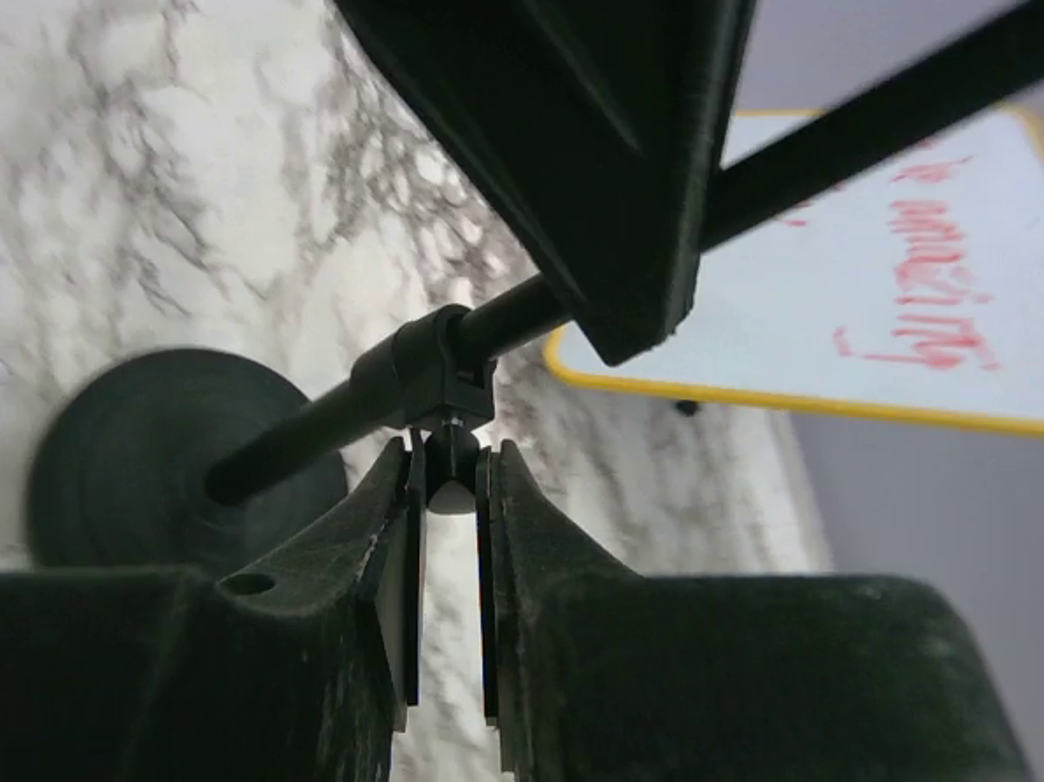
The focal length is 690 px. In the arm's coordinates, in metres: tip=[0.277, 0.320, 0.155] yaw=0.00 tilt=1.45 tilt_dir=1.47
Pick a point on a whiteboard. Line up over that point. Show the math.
Whiteboard: pixel (886, 300)
Where the gripper would land: (461, 456)
Error right in the picture ≈ 0.268 m
Error up in the picture ≈ 0.155 m
Picture right, in the arm's axes = (cos(yaw), sin(yaw)) = (cos(0.00), sin(0.00)) = (1.000, 0.000)
Picture up, in the arm's axes = (-sin(yaw), cos(yaw)) = (0.000, 1.000)
Move = error right * picture right + error up * picture up = 0.268 * (1.000, 0.000) + 0.155 * (0.000, 1.000) = (0.268, 0.155) m
Target = tip + move = (0.277, 0.320) + (0.268, 0.155) = (0.545, 0.475) m
Length of the move = sqrt(0.268^2 + 0.155^2) = 0.310 m
Lined up already (within 0.02 m)? 0.310 >= 0.02, so no
